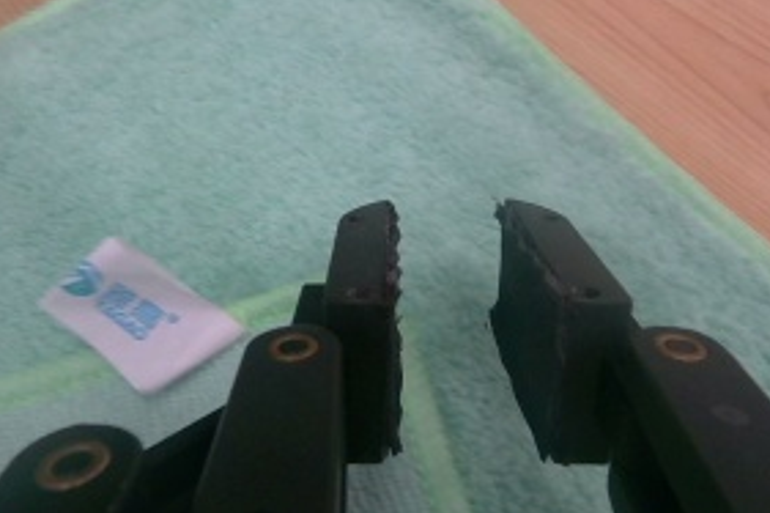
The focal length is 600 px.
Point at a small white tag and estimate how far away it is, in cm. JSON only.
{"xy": [157, 330], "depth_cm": 13.0}
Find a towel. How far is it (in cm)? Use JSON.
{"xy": [278, 75], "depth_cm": 15.8}
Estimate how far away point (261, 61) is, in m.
0.160
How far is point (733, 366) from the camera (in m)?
0.066
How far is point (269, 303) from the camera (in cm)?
13.2
